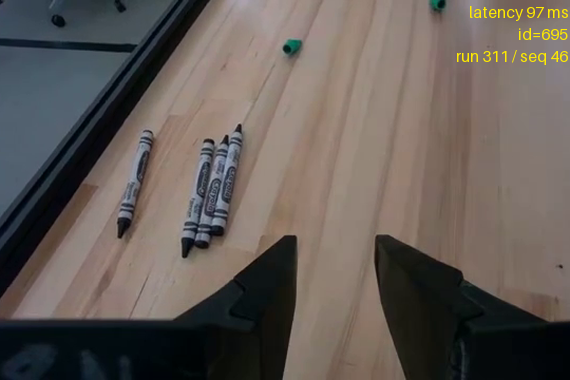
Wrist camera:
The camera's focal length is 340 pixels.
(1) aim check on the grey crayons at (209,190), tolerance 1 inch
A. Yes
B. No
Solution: B
